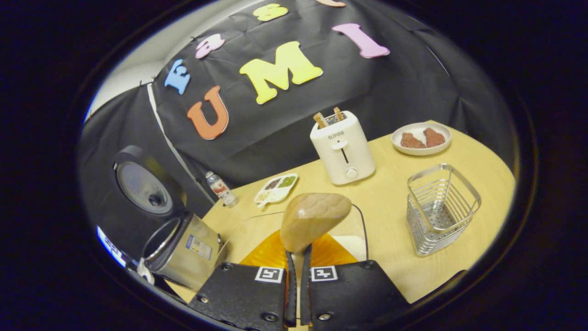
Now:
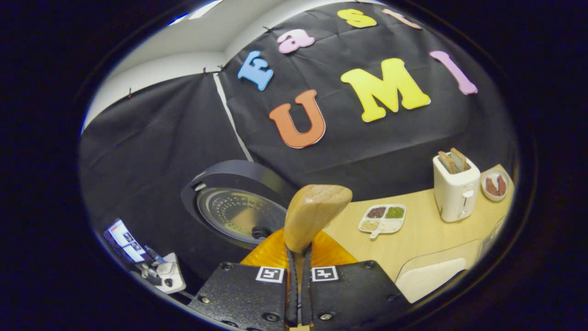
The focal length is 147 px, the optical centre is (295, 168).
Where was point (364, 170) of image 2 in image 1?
[265, 148]
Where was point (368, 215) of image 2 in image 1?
[266, 188]
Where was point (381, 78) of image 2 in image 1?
[274, 62]
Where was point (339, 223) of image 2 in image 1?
[244, 199]
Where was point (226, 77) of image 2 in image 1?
[157, 86]
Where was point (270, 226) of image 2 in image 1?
[158, 193]
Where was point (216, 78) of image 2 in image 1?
[149, 89]
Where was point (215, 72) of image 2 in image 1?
[149, 83]
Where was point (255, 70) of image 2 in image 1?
[177, 76]
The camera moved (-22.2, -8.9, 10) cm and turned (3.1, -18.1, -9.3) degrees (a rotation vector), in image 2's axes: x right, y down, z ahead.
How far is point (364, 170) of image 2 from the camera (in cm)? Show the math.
Match in image 1: (265, 148)
Lens distortion: too large to triangulate
Depth by eye ≈ 62.8 cm
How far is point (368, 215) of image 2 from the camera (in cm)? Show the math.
Match in image 1: (266, 188)
Lens distortion: too large to triangulate
Depth by eye ≈ 50.6 cm
